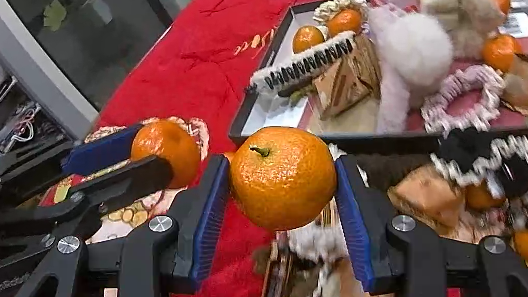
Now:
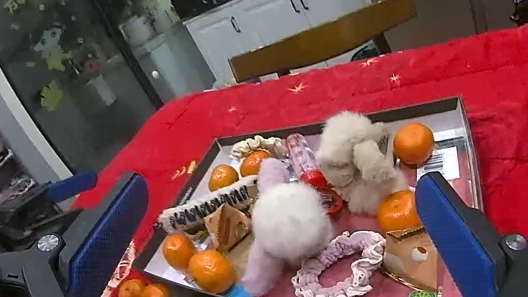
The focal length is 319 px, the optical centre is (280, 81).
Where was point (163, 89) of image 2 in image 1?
[166, 0]
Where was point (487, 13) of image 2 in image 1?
out of view
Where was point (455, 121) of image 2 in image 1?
out of view
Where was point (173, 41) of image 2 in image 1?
out of view
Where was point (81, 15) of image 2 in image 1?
out of view
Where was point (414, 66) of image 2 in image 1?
out of view
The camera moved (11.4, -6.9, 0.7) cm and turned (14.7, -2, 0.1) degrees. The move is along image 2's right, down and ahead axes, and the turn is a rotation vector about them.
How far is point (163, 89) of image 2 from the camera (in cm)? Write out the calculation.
Same point in image 1: (166, 0)
Lens distortion: too large to triangulate
Depth by eye: about 211.7 cm
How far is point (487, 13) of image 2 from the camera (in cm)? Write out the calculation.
Same point in image 1: out of view, so can't triangulate
Depth by eye: about 99.8 cm
